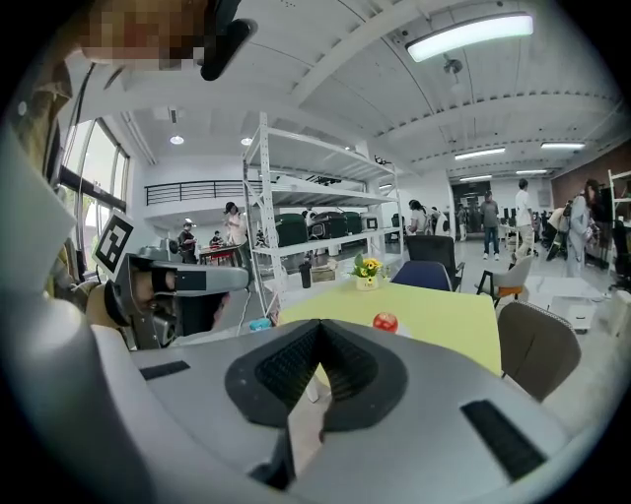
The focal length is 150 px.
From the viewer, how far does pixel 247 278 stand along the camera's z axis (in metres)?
0.157

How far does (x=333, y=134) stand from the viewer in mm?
2116

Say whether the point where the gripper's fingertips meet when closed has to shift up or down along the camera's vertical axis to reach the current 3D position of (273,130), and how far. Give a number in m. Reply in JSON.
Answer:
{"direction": "up", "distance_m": 0.882}

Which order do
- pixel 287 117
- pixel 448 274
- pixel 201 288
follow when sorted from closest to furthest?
pixel 201 288
pixel 448 274
pixel 287 117

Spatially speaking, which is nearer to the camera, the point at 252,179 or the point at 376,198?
the point at 376,198

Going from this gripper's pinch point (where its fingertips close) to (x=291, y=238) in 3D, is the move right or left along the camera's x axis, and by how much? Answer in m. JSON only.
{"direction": "left", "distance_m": 0.207}

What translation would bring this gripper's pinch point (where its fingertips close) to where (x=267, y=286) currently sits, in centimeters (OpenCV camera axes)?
(-45.9, 29.8, 117.5)

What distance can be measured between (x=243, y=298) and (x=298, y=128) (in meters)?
4.627

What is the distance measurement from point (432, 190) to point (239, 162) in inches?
321.11

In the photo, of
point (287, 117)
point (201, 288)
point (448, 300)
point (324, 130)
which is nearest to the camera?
point (201, 288)

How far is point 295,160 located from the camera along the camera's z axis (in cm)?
139.7

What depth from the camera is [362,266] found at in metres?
0.770

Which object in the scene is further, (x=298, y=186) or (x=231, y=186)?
(x=231, y=186)

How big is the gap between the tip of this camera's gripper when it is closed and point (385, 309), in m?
0.605

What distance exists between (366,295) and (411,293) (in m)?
0.235

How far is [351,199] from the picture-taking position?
1699 millimetres

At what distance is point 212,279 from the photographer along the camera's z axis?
131mm

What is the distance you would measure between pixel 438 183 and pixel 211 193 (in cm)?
902.6

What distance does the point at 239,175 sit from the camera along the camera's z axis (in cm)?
594.7

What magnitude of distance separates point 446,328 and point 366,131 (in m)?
3.278

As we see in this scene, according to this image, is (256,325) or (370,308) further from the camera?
(256,325)

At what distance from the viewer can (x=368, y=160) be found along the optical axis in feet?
5.029

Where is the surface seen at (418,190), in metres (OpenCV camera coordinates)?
(3.729, -2.176, 4.786)

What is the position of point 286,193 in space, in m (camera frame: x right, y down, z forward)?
(-0.243, -0.407, 1.050)

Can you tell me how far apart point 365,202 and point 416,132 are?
1937 millimetres

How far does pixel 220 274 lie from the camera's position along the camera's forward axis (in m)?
0.136

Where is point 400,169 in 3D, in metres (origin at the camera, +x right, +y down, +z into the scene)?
(2.655, -2.562, 4.170)
